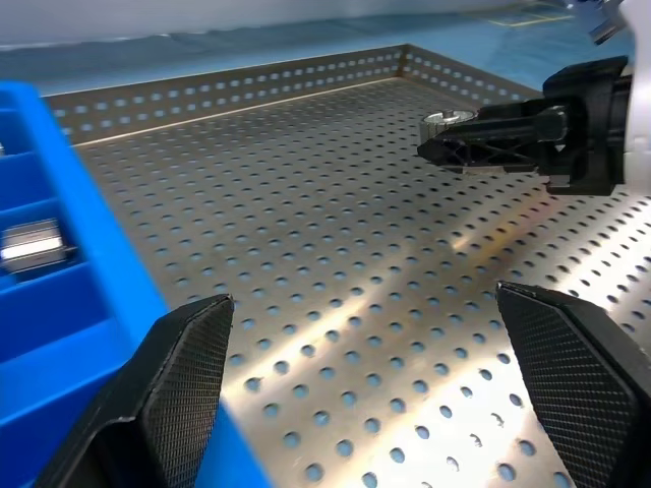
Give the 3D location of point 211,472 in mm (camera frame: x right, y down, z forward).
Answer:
(-26, 52, 92)

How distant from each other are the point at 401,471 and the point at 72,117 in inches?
13.27

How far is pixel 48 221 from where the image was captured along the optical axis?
19.0 cm

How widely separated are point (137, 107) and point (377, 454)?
1.068 feet

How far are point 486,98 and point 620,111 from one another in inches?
11.99

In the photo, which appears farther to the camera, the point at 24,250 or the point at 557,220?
the point at 557,220

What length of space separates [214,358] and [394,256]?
0.556 feet

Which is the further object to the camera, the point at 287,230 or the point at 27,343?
the point at 287,230

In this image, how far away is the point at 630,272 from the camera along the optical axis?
0.848 ft

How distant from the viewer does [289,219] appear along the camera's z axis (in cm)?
25.9

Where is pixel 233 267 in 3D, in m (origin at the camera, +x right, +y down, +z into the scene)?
(-0.051, 0.012, 0.223)

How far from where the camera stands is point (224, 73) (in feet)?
1.247

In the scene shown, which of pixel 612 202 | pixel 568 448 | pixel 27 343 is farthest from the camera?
pixel 612 202

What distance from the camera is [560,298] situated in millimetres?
84

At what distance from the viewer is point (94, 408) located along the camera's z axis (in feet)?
0.200

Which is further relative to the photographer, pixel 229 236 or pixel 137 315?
pixel 229 236

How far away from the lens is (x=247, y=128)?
341 millimetres

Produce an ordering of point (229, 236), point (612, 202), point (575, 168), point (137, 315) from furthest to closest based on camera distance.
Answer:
1. point (612, 202)
2. point (229, 236)
3. point (575, 168)
4. point (137, 315)

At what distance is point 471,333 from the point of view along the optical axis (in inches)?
8.16

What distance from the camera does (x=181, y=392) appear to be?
7.1 cm

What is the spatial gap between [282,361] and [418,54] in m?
0.439

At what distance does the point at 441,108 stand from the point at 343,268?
26.9 cm

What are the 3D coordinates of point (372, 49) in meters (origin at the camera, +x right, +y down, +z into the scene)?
(0.055, -0.230, 0.465)
